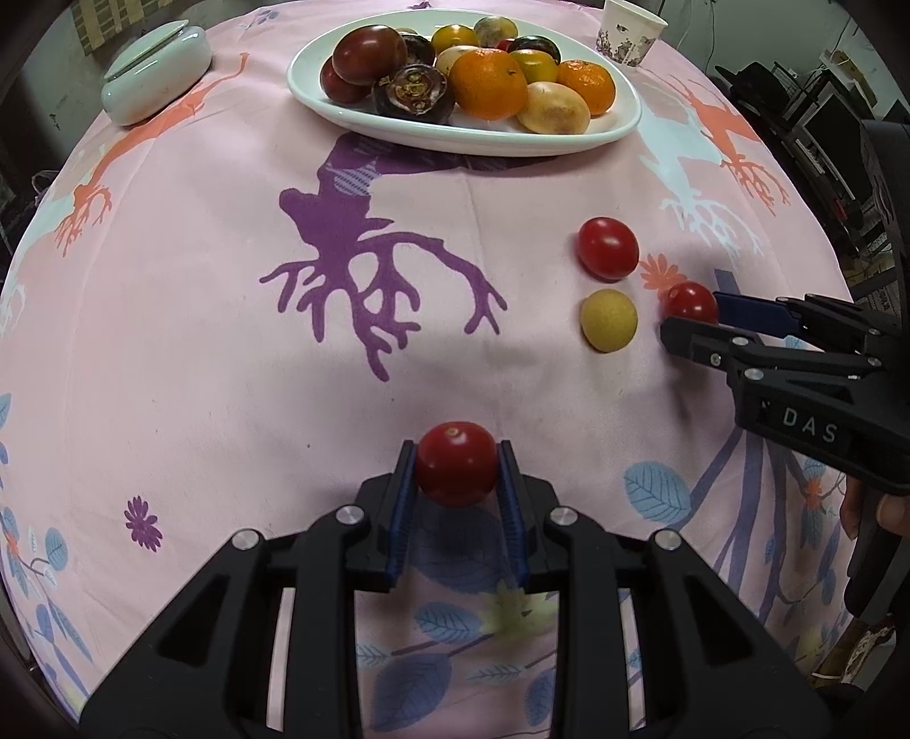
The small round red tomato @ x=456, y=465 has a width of 2.6 centimeters.
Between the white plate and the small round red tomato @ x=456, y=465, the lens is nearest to the small round red tomato.
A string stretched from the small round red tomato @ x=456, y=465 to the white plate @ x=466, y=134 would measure 13.9 centimeters.
